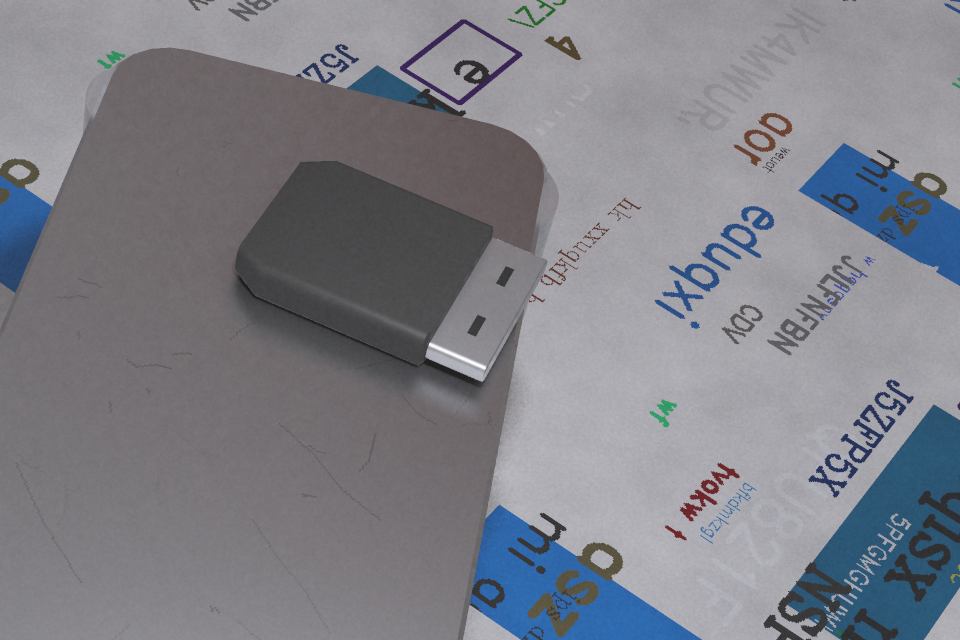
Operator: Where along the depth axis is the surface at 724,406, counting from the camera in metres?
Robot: 0.645
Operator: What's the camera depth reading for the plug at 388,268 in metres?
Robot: 0.410
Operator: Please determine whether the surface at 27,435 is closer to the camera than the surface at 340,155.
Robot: yep
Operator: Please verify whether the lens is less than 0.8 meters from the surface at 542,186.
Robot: yep
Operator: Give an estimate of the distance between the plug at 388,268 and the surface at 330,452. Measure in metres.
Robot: 0.041
